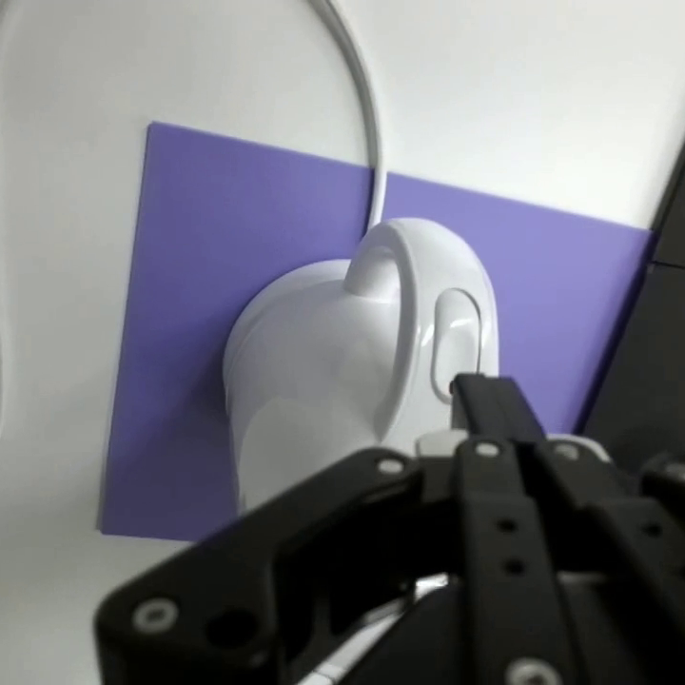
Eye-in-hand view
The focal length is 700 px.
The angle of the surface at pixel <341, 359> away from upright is 9°.
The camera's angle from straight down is 25°.
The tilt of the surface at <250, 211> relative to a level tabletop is 1°.
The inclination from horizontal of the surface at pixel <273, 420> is 79°.
